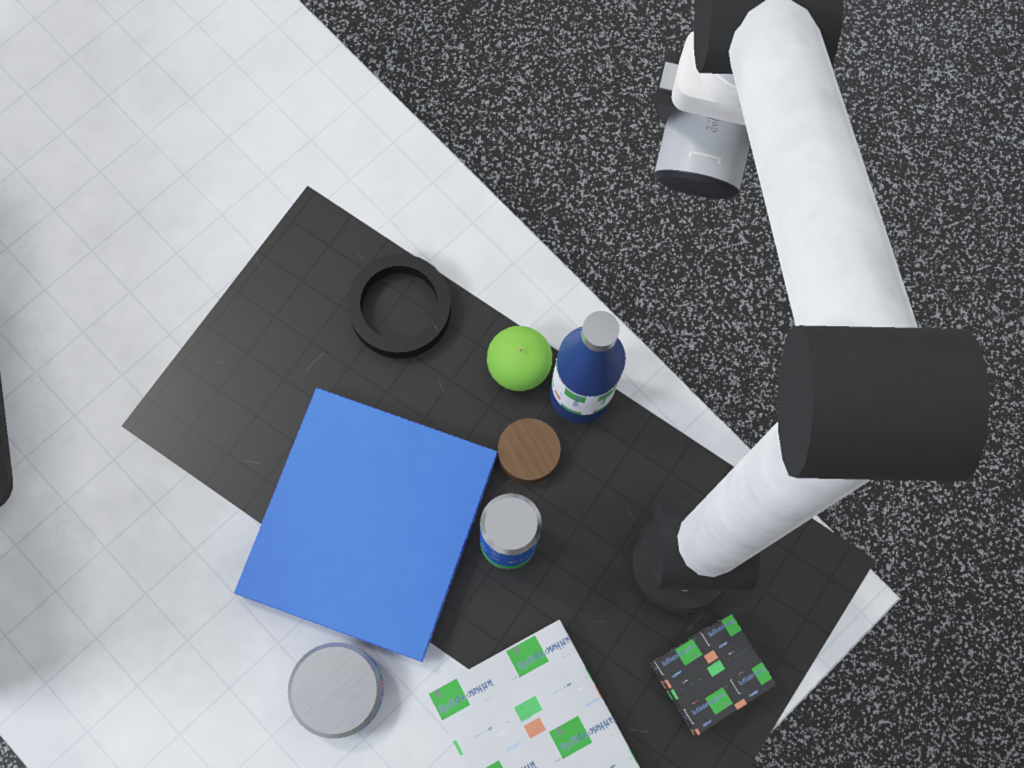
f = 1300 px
Estimate the camera's range to the bottle at <588, 369>. I need it in m.
Answer: 1.11 meters
How distant is pixel <249, 495> from the cylinder at <528, 450>? I need it in m.
Answer: 0.27 meters
From the camera's point of view, which is nearer: pixel <1003, 139> or the cylinder at <528, 450>?
Answer: The cylinder at <528, 450>
Could you estimate how far pixel <249, 495> is from the camera? I need it in m.
Answer: 1.25 meters
What's the depth to the can at <509, 530>? I need it in m.
Answer: 1.11 meters
